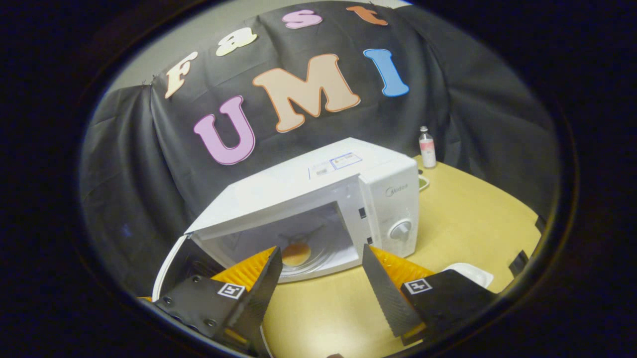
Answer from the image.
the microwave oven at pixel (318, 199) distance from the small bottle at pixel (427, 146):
21.8 inches
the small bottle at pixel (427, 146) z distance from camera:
20.1 inches
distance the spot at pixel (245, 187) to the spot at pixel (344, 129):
18.0 inches
